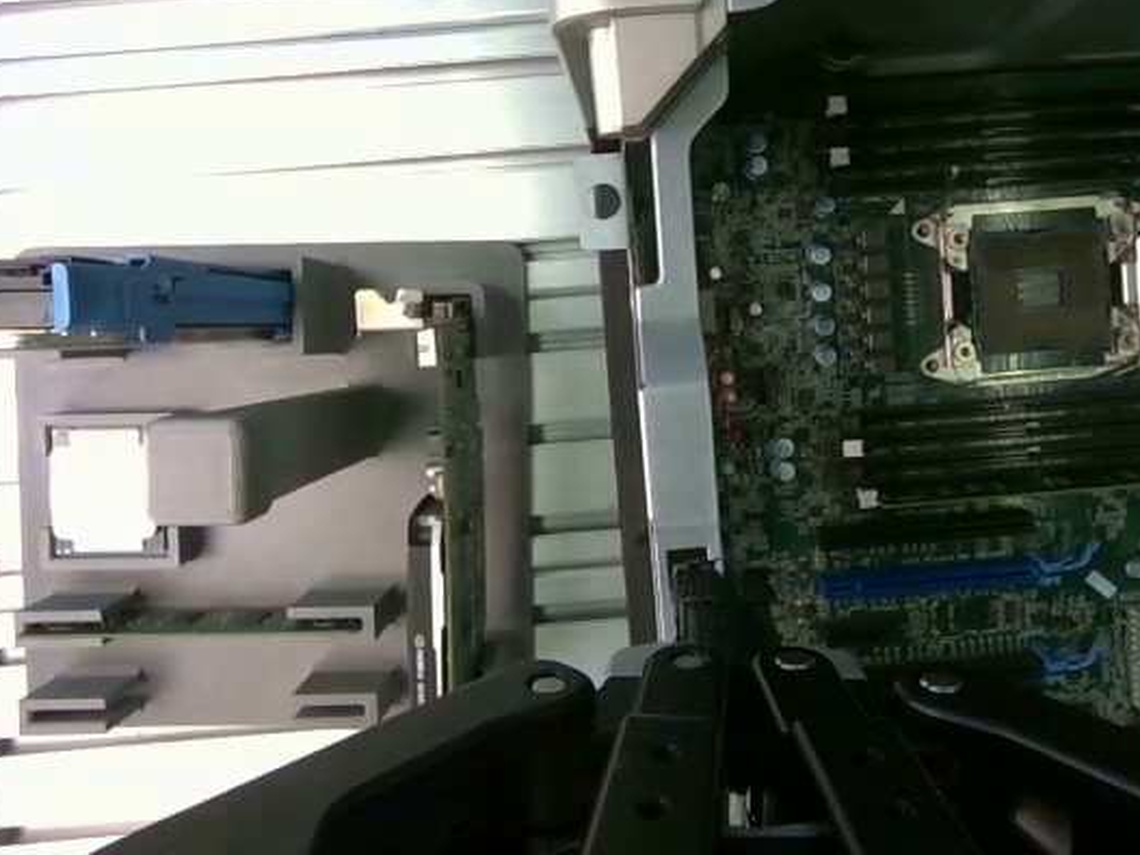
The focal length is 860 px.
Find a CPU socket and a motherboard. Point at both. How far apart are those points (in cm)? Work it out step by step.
CPU socket: at (1035, 271), depth ~ 35.1 cm
Motherboard: at (1035, 319), depth ~ 35.1 cm
Gap in the image plane ~ 2.0 cm
Depth gap = 35.1 - 35.1 = 0.0 cm
Distance = sqrt(gap in the image plane**2 + depth gap**2) = sqrt(2.0**2 + 0.0**2) = 2.0 cm
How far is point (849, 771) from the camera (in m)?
0.083
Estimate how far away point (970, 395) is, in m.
0.353
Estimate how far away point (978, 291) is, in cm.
35.0
